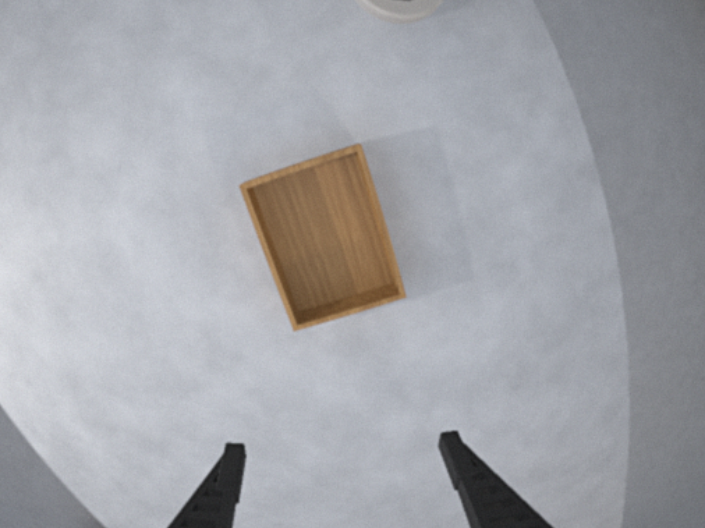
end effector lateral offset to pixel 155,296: left: 16.4cm
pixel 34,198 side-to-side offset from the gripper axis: left: 30.3cm
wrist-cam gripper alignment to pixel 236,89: left: 7.3cm, up: 13.6cm
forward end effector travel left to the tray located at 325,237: 26.3cm
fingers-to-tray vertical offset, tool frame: up: 0.2cm
